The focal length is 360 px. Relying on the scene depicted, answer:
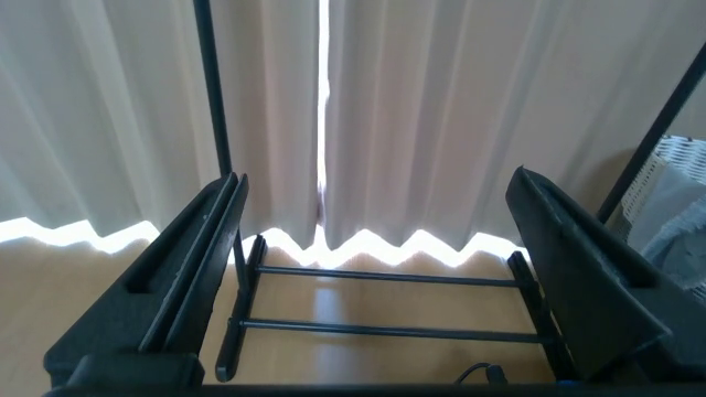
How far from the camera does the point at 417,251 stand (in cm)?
102.3

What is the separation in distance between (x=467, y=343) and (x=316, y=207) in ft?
1.599

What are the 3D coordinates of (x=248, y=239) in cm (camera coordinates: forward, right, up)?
(102.1, -28.8, -12.8)

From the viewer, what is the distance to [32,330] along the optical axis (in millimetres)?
807

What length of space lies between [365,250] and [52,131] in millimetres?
801

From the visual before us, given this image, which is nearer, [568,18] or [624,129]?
[568,18]

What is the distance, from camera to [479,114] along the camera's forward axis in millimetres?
758

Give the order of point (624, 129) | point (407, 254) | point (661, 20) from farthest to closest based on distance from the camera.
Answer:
point (407, 254) > point (624, 129) > point (661, 20)

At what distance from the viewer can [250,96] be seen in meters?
0.765

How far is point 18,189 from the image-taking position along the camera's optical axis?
0.909 meters

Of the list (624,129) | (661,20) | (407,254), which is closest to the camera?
(661,20)

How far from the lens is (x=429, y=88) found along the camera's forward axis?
28.26 inches

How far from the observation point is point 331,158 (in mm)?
821

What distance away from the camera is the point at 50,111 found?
2.517ft

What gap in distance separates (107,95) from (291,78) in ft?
1.358

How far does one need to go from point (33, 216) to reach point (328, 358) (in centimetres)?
88.9

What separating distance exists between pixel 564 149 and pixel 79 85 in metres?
1.081

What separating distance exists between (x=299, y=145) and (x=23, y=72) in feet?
1.848

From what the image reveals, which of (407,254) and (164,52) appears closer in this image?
(164,52)

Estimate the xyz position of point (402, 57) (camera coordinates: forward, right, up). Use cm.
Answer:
(68.7, 10.0, 26.3)

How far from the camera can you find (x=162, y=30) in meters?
0.677

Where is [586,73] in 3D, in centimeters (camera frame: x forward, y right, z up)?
(71.2, 47.4, 24.3)
